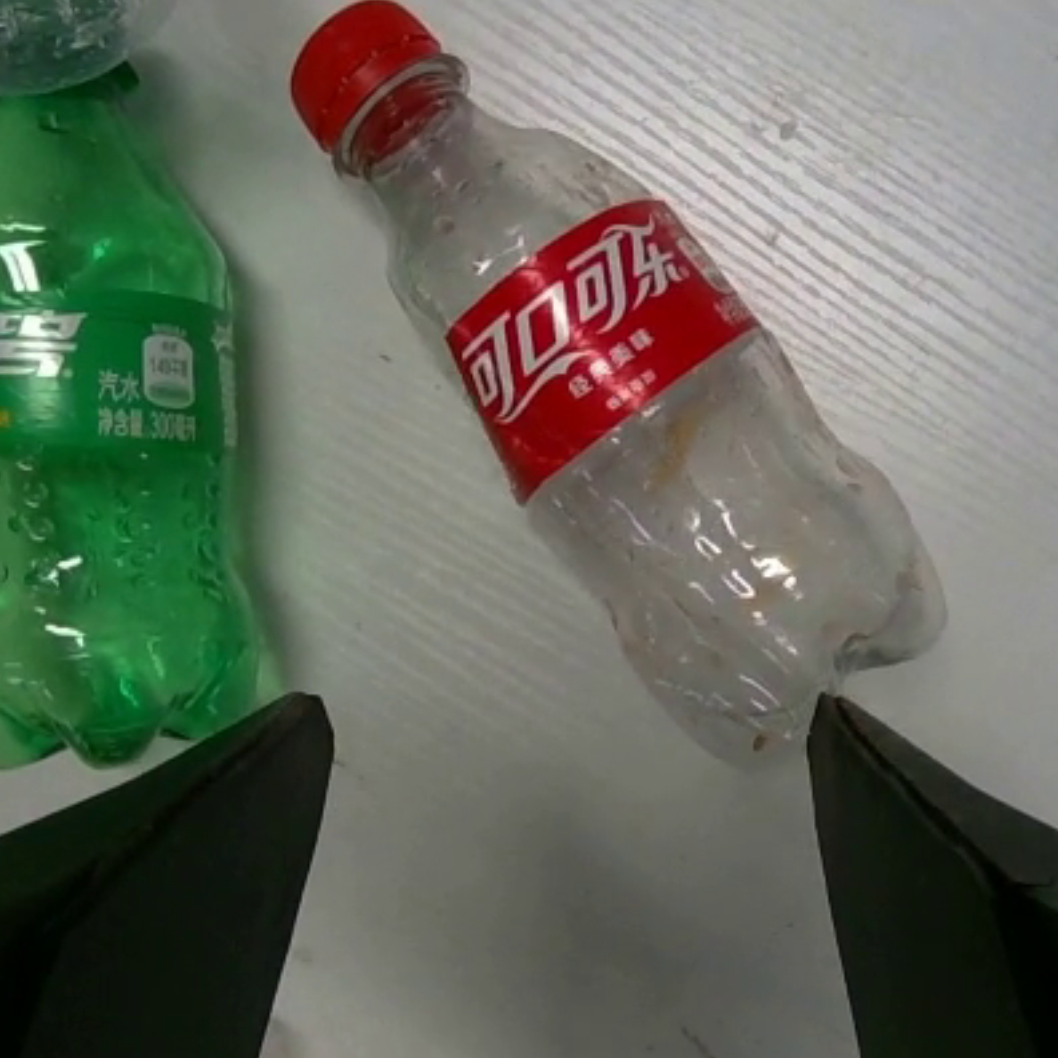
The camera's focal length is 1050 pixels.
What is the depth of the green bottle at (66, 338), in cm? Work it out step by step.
Physical span ~ 13.3 cm
Edge pixels: (47, 98), (102, 766)
Span in the image = sqrt((102 - 47)**2 + (766 - 98)**2) = 670 px
Distance from the camera = focal length * physical span / span in the image = 1050 * 13.3 / 670 = 20.8 cm
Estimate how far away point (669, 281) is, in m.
0.176
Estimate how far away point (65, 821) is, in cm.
9.6
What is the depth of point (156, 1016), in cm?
9.3
